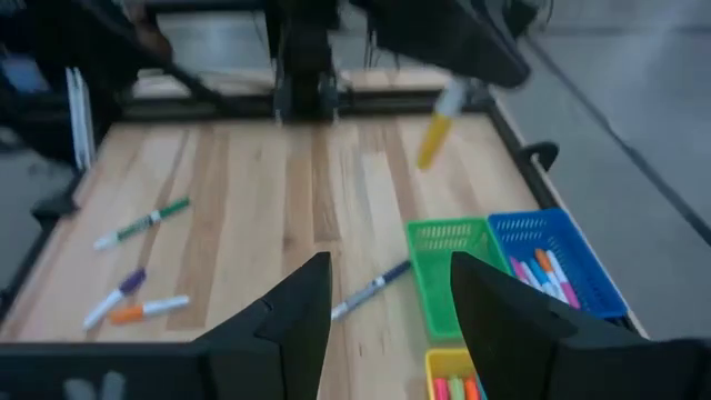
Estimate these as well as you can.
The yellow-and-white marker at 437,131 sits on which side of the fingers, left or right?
It's right for the yellow-and-white marker at 437,131.

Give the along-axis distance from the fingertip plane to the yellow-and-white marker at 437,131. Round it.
It's 13 centimeters.

